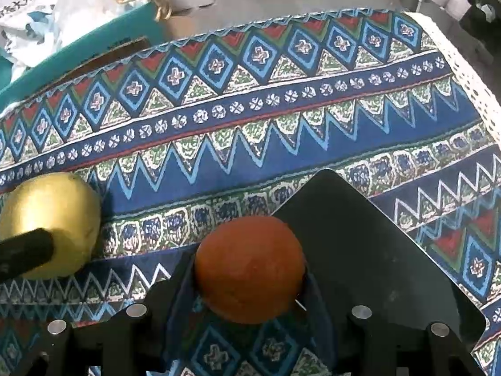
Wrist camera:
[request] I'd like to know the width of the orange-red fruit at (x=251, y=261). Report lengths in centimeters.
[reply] It measures about 4.3 centimeters.
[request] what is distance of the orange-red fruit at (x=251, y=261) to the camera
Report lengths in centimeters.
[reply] It's roughly 9.6 centimeters from the lens.
